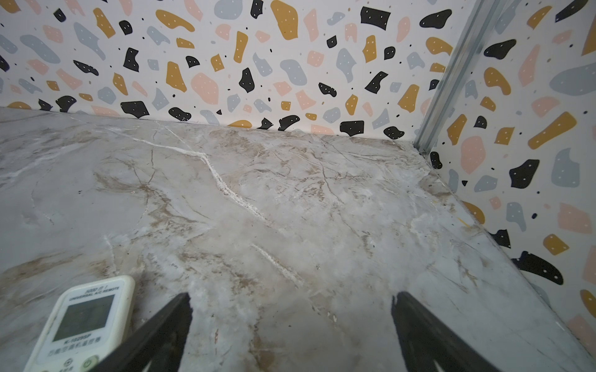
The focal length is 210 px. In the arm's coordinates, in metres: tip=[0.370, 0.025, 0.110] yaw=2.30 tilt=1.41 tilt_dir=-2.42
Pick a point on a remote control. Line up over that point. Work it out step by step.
Remote control: at (84, 322)
Where the gripper would land: below the picture
Error right in the picture ≈ -0.149 m
Error up in the picture ≈ 0.023 m
Picture right, in the arm's axes = (cos(yaw), sin(yaw)) = (cos(2.30), sin(2.30)) = (-0.666, 0.746)
Picture up, in the arm's axes = (-sin(yaw), cos(yaw)) = (-0.746, -0.666)
Move = error right × picture right + error up × picture up = -0.149 × (-0.666, 0.746) + 0.023 × (-0.746, -0.666) = (0.082, -0.126) m
Target = tip + move = (0.370, 0.025) + (0.082, -0.126) = (0.452, -0.101) m
Distance to move = √(0.082² + (-0.126)²) = 0.150 m
Already lined up (within 0.02 m)? 0.150 ≥ 0.02, so no
